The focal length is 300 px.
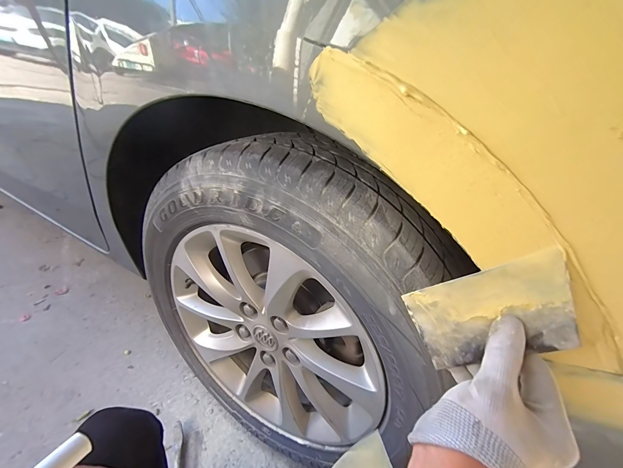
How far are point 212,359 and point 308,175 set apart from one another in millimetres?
512

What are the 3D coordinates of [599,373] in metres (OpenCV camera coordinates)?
(0.239, 0.115, 0.246)

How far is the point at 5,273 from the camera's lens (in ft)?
3.487

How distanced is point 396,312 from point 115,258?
48.72 inches

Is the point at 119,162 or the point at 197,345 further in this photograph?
the point at 197,345

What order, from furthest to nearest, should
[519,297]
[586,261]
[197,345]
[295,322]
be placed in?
[197,345]
[295,322]
[519,297]
[586,261]

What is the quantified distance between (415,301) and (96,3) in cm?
100.8

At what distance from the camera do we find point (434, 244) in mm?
363

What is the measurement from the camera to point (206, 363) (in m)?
0.682

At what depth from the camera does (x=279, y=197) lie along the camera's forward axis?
368mm

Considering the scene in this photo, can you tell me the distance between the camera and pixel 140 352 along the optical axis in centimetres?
86.8

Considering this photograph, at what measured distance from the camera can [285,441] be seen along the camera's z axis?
0.622 metres

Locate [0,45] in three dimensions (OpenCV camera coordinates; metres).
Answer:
(-1.474, -0.894, 1.402)

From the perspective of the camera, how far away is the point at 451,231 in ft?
0.817

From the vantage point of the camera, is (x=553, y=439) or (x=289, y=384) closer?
(x=553, y=439)

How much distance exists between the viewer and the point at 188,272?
1.925 feet

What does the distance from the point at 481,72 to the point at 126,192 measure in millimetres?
659

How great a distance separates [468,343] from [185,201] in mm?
413

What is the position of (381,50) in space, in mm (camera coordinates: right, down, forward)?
(53, -137, 222)

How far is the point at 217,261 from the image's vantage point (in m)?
0.551

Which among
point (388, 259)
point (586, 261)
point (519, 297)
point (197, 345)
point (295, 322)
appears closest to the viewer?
point (586, 261)

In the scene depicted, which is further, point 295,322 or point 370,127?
point 295,322

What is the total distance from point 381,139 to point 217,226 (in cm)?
30.4
